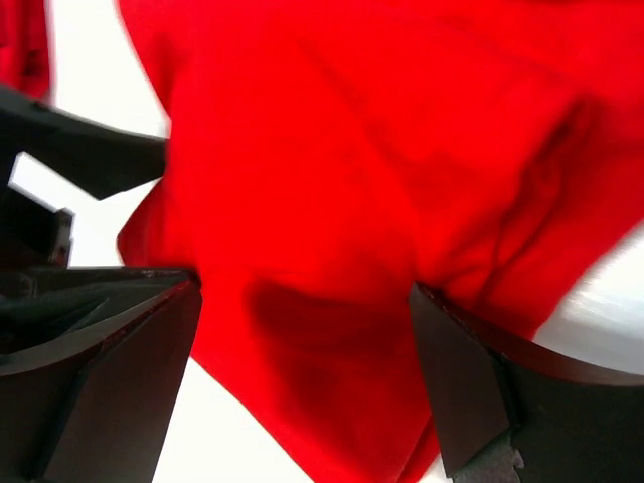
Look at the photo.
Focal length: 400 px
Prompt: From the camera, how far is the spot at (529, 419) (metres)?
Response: 0.067

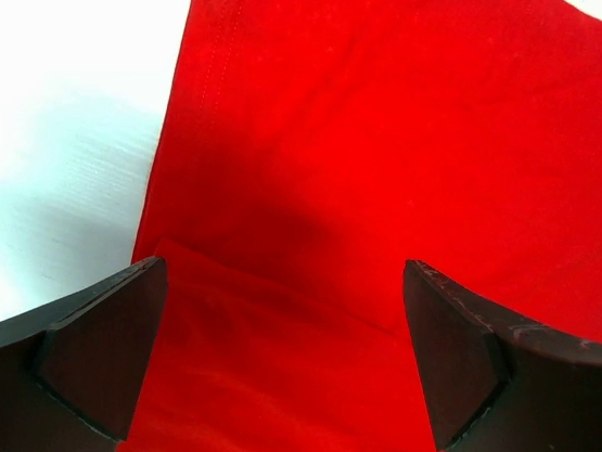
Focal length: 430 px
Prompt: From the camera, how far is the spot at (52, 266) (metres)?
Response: 0.200

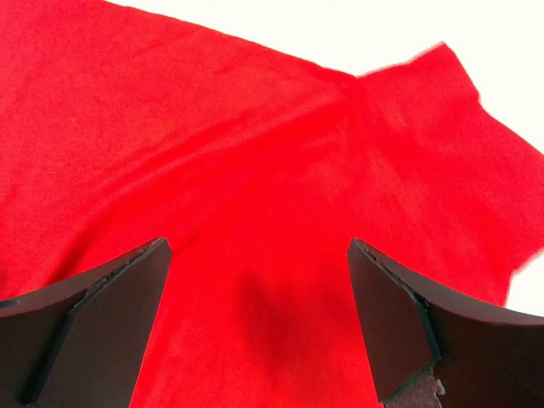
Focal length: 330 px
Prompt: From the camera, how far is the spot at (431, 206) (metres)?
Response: 0.250

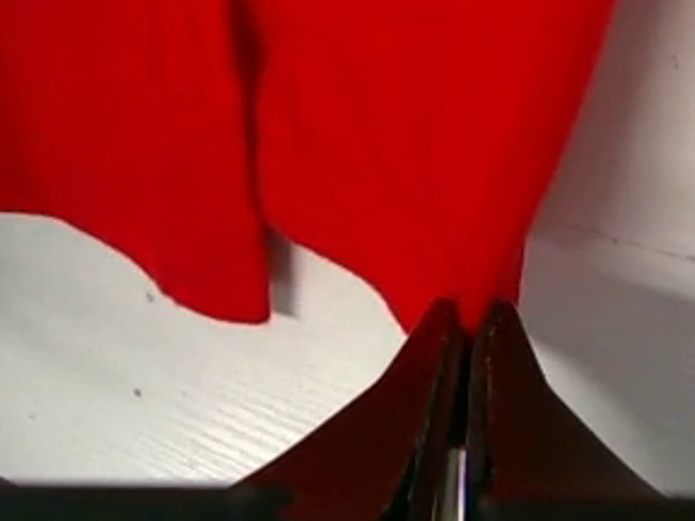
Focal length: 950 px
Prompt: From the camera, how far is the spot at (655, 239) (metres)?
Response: 0.152

